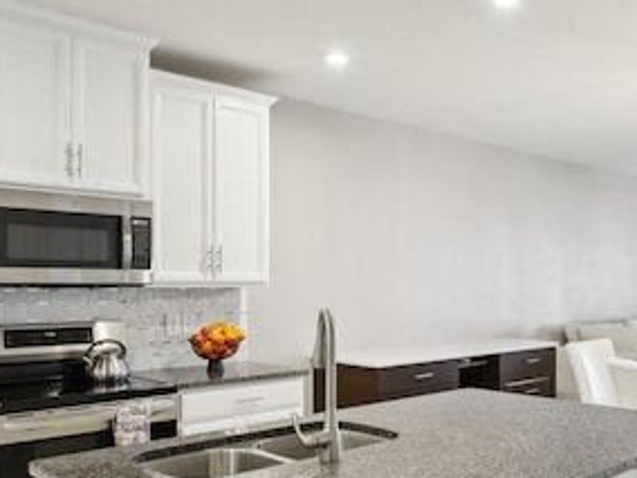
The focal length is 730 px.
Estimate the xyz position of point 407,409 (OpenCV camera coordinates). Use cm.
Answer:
(31, 59, 248)

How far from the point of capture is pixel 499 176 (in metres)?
6.06

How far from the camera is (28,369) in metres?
3.42

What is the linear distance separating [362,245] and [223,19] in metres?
2.08

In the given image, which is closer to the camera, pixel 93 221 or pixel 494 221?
pixel 93 221

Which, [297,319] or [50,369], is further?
[297,319]

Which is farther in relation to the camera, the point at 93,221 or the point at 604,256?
the point at 604,256

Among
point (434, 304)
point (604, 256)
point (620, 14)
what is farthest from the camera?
point (604, 256)

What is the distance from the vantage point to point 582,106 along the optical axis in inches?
183

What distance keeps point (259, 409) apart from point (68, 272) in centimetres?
107

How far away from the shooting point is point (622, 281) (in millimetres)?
7498

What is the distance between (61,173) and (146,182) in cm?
38

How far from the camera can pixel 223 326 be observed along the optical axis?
12.4 ft

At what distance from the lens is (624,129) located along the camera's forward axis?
5.27 meters

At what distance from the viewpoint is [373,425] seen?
223cm

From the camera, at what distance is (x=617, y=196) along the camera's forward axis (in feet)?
24.4

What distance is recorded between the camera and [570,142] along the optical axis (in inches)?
229

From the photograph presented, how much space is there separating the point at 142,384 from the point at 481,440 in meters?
1.79

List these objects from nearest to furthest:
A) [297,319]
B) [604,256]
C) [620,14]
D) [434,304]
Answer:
1. [620,14]
2. [297,319]
3. [434,304]
4. [604,256]

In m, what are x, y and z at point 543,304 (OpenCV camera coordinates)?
(2.06, 0.60, 6.44)

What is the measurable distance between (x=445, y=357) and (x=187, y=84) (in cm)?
226

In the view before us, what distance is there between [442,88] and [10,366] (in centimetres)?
271

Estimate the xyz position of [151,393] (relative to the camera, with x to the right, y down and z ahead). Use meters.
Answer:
(-0.71, 0.67, 3.22)
